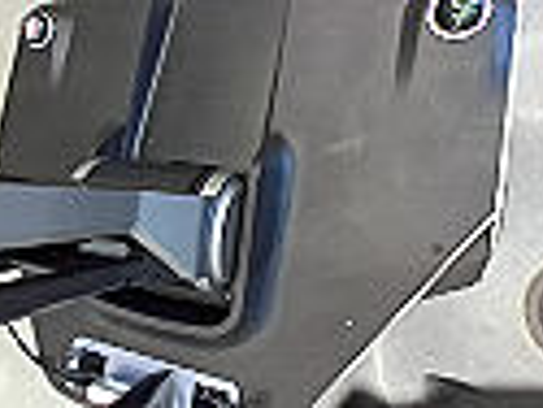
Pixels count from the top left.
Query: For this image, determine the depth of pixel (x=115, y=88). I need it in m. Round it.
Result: 0.50 meters
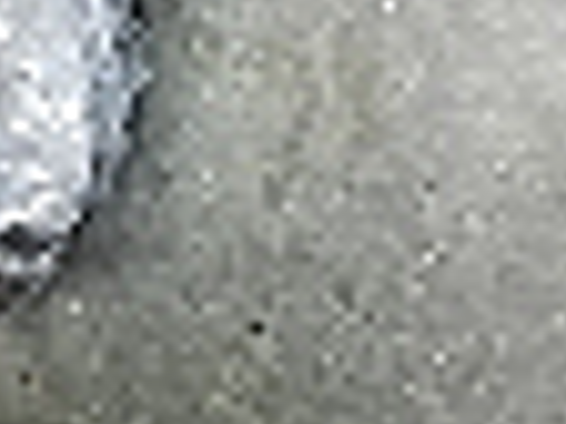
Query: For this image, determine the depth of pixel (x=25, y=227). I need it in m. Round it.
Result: 0.45 meters
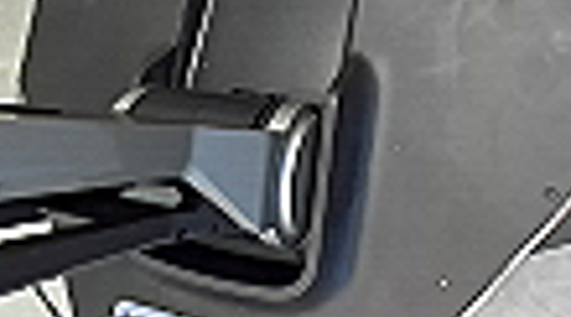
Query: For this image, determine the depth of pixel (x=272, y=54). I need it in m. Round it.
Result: 0.49 meters
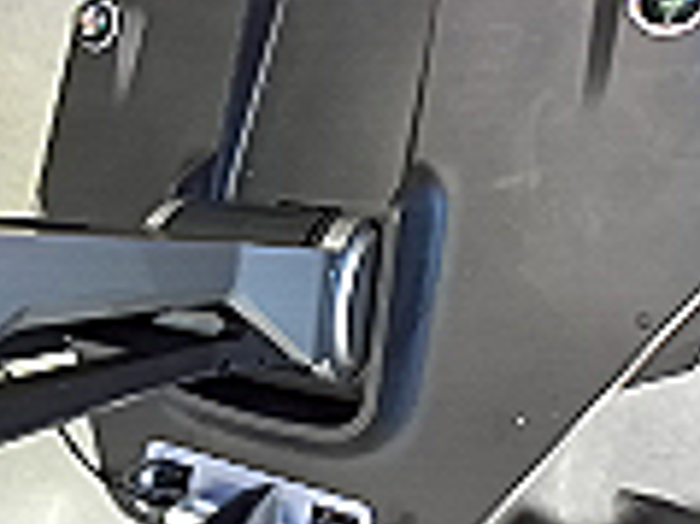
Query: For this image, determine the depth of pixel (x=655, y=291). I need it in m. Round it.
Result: 0.35 meters
